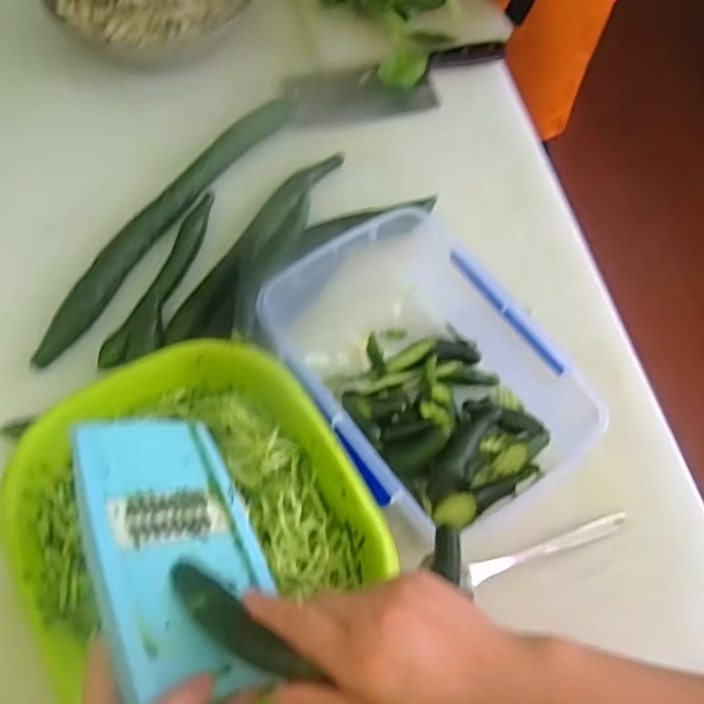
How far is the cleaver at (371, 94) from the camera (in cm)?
88.2
